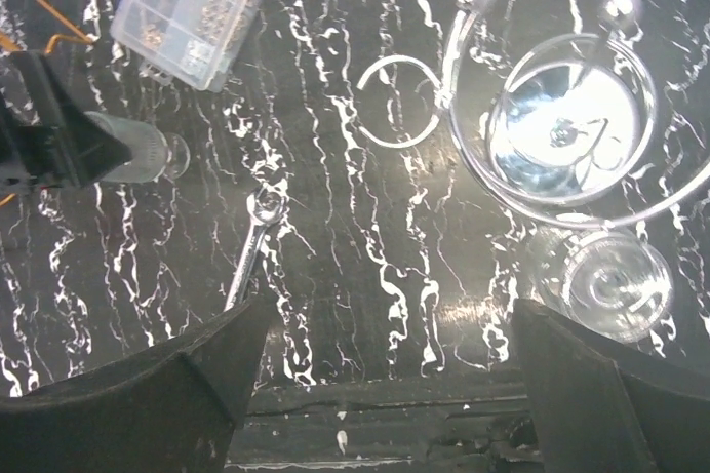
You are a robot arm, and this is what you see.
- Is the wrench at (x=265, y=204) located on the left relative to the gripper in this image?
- Yes
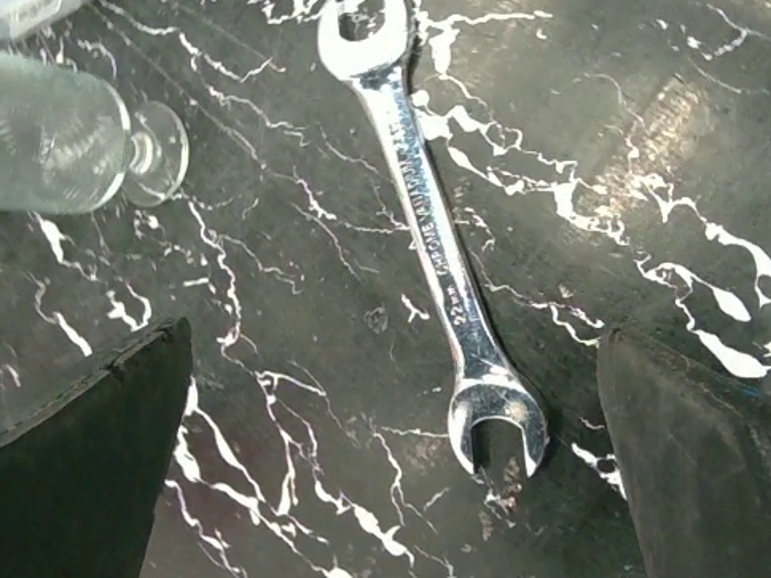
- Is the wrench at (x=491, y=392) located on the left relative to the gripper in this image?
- No
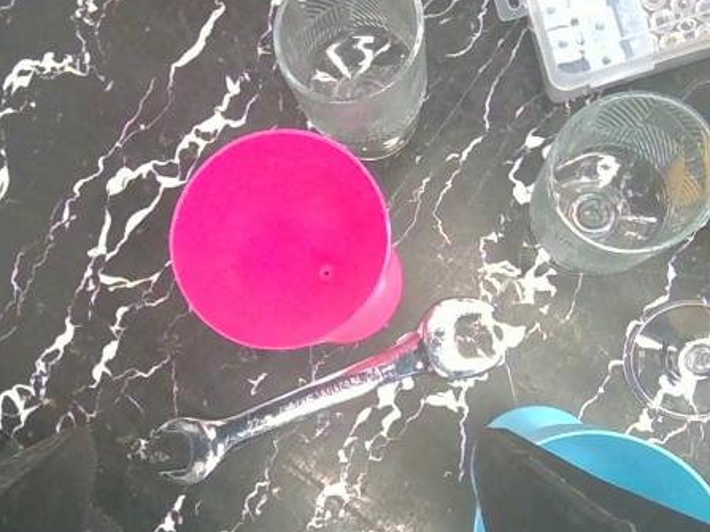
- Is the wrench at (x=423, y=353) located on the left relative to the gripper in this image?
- No
